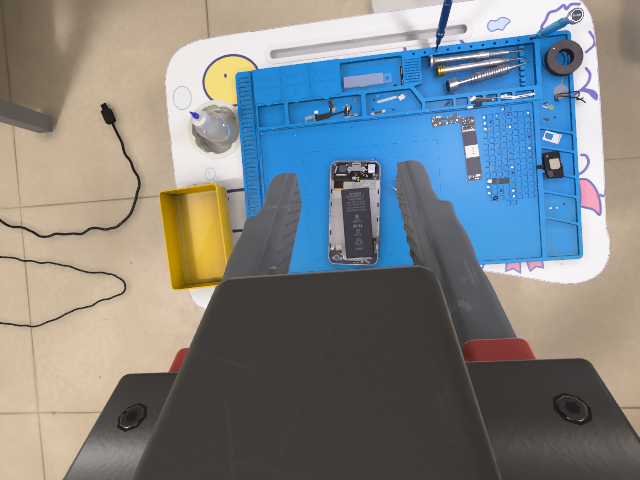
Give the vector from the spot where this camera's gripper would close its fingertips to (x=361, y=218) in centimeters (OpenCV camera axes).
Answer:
(4.5, -0.5, 35.0)

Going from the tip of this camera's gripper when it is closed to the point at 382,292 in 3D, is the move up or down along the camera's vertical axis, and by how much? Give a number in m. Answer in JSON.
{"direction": "down", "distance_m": 0.031}

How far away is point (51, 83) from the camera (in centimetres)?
105.2

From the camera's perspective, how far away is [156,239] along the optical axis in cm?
103.3

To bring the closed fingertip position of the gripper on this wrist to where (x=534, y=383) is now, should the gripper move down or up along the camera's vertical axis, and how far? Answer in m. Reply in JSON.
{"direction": "down", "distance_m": 0.047}

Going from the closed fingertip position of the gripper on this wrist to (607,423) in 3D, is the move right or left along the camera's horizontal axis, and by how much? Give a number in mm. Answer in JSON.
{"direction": "right", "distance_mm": 27}

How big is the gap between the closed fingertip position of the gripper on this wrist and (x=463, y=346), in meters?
0.102

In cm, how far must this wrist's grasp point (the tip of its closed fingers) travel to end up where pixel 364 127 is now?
37.7

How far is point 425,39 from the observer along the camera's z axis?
50.5 cm

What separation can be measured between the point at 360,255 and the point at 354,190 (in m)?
0.090

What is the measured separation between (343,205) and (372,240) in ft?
0.206

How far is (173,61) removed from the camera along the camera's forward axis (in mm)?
548

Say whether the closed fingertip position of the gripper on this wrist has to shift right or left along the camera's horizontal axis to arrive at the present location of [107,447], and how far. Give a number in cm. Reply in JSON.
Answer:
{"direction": "left", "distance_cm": 4.5}

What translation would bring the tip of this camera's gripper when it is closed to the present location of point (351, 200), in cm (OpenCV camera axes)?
(3.1, -3.0, 35.1)

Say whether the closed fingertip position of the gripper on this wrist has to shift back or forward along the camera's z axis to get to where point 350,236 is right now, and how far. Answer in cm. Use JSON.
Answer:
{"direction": "forward", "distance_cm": 35.3}

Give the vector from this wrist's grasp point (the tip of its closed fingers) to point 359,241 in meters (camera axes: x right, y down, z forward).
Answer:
(0.043, 0.027, 0.352)

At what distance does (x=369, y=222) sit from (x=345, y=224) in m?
0.033

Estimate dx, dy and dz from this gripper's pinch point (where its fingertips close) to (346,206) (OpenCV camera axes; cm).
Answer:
(2.5, -2.2, 35.2)

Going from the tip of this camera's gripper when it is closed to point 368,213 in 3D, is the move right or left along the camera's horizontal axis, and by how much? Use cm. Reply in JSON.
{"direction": "right", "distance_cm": 5.5}

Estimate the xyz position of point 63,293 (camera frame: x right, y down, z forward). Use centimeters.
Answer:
(-73.6, 15.3, 107.2)
